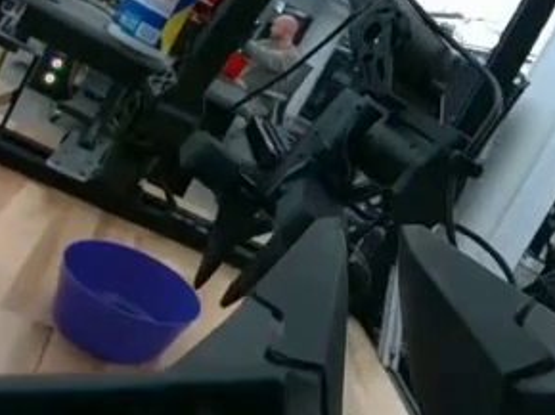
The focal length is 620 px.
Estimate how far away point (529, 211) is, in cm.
417.3
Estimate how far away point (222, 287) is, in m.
0.745
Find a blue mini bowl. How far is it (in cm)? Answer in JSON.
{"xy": [136, 329], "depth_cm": 49.8}
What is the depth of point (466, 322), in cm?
7.1
